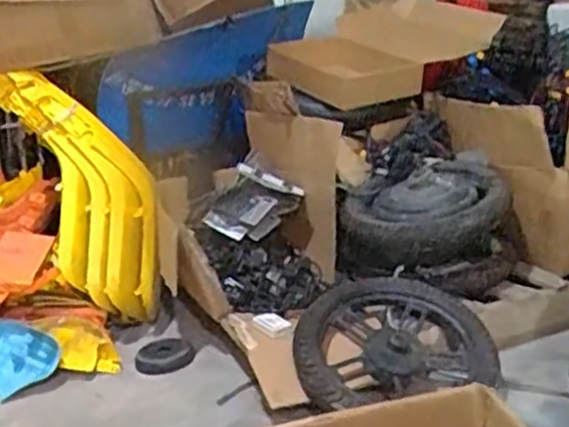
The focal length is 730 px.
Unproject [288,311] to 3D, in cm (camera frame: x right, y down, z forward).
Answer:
(0.9, 20.5, 153.3)

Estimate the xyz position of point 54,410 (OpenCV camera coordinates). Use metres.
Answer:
(-0.492, 0.422, 1.583)

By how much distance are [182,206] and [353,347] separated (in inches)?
25.26

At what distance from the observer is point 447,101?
1.74 metres

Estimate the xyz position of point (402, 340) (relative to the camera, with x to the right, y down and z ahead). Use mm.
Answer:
(225, 244, 1402)

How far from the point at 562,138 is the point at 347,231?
517mm

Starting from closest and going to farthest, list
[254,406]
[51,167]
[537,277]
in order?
[254,406] < [537,277] < [51,167]

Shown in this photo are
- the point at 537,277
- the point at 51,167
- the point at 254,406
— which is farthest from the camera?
the point at 51,167

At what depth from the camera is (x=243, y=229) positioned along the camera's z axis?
1.74m

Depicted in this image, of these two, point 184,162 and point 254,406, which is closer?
point 254,406

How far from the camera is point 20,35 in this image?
1.60 meters

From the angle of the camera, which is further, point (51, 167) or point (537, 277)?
point (51, 167)

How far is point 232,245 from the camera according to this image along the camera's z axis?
1729 millimetres

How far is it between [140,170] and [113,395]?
1.622 ft

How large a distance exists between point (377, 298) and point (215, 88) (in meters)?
0.80

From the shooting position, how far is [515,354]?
1.57 metres

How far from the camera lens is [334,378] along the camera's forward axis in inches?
52.53

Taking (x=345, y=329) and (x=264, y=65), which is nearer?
(x=345, y=329)

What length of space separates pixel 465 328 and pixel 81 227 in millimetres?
900

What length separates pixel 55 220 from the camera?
1844 millimetres

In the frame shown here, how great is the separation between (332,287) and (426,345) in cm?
27.0

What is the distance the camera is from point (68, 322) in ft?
5.48

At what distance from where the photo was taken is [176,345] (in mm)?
1734
